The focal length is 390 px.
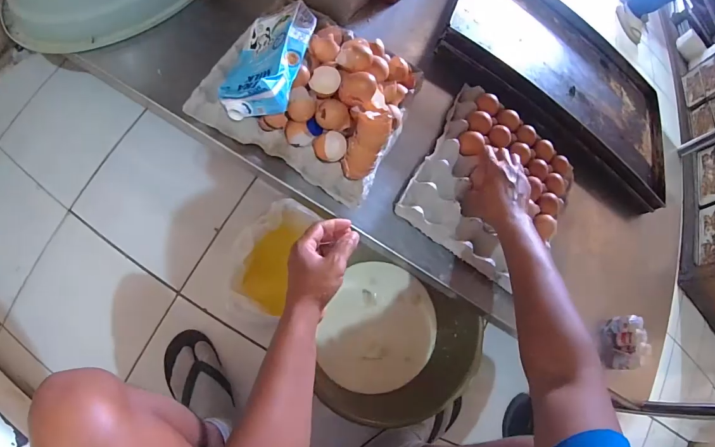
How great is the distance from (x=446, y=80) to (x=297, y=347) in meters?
0.604

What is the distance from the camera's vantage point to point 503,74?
0.708 m

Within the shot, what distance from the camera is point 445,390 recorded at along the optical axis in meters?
0.644

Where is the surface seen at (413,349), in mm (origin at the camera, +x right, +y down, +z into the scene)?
(115, 251, 749)

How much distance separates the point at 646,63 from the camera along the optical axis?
1.548 m

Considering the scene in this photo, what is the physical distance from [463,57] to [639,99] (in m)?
0.717

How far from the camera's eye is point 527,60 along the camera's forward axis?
2.579 feet

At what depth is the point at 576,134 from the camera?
74.6 cm

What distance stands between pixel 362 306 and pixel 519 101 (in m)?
0.530

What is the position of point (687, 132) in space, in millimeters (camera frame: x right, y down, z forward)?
(1779, -470, 1471)

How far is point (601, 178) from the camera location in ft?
2.527

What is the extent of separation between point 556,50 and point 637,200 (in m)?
0.427

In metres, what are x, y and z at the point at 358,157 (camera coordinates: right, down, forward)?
(0.002, -0.093, 0.541)

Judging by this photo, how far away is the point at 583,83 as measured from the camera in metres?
0.837

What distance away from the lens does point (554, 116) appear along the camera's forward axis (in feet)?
2.423

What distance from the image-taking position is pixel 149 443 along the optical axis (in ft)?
0.840
